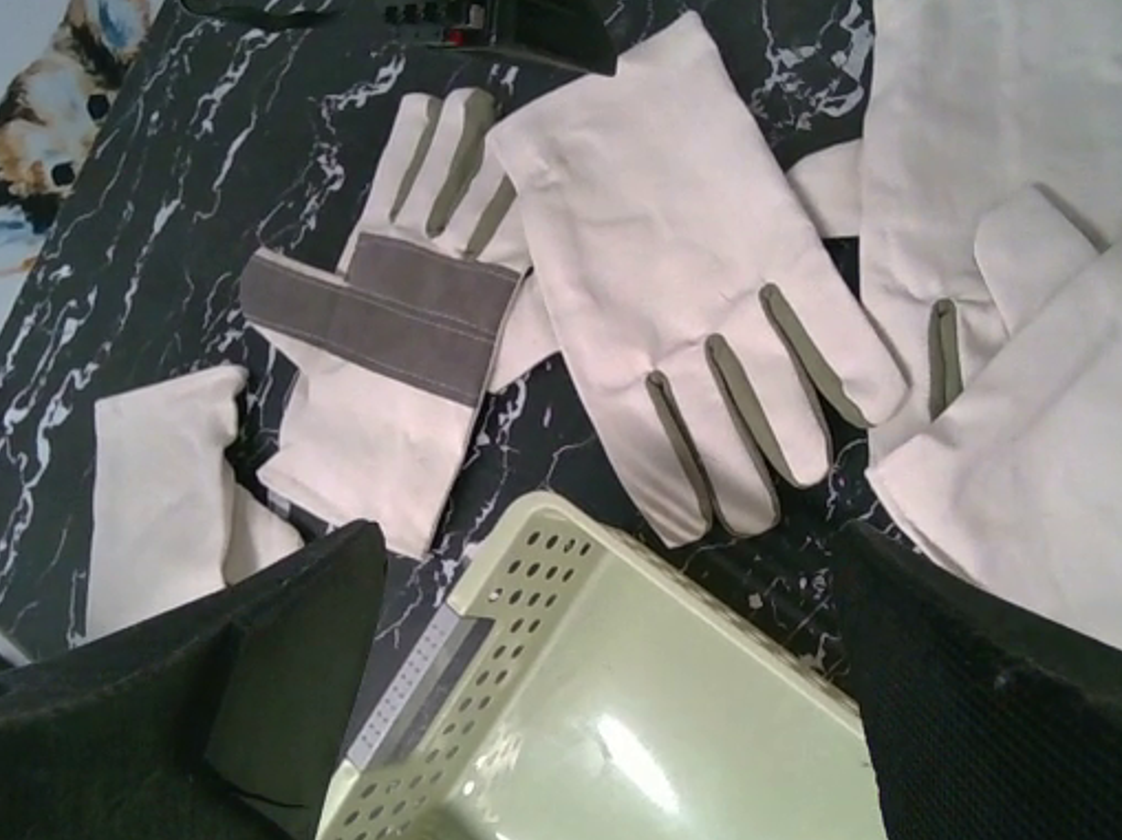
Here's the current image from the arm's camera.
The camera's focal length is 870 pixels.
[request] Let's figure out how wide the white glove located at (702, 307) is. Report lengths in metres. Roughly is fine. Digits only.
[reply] 0.14
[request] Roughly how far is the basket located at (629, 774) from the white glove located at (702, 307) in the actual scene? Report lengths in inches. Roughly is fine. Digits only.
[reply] 9
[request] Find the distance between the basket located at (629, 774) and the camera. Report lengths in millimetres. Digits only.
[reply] 397
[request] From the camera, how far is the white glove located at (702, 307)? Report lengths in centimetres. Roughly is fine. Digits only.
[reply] 42
